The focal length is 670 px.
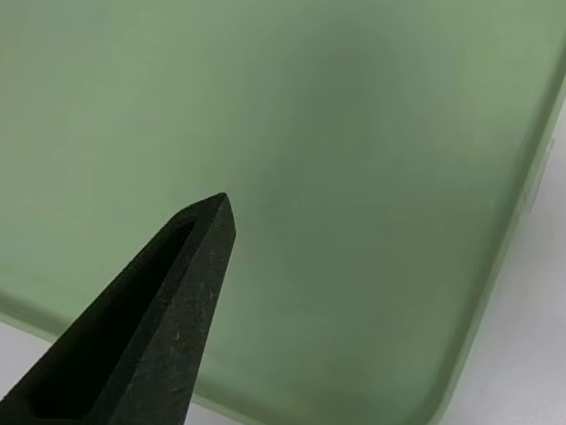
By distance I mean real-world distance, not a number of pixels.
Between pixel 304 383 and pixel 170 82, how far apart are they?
0.427ft

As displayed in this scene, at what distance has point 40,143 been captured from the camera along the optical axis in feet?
0.950

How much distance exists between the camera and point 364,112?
26.3 cm

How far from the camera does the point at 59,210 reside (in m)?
0.282

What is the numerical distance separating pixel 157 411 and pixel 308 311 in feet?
0.537

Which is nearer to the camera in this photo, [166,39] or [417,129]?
[417,129]

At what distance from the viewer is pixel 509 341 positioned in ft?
0.770

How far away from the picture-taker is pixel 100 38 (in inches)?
11.58

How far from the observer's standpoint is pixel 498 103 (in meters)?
0.252

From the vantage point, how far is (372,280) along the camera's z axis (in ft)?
0.814

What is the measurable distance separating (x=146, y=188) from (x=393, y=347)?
113mm

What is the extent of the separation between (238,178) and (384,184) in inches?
2.22

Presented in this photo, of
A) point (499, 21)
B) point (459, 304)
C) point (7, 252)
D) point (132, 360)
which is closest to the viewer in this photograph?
point (132, 360)

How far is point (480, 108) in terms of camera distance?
0.831 ft

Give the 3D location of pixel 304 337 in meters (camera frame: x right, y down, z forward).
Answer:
(0.009, 0.046, 0.250)

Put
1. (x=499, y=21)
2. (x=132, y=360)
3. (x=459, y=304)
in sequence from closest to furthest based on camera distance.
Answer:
(x=132, y=360), (x=459, y=304), (x=499, y=21)

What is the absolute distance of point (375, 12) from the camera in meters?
0.271

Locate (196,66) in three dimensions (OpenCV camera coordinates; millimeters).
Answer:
(-32, -58, 283)

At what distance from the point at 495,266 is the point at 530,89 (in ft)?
0.237

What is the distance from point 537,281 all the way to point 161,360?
0.183 metres

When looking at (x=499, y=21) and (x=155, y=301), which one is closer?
(x=155, y=301)

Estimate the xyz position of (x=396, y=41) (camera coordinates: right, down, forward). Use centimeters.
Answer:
(4.6, -6.8, 26.7)

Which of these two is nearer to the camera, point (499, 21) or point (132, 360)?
point (132, 360)
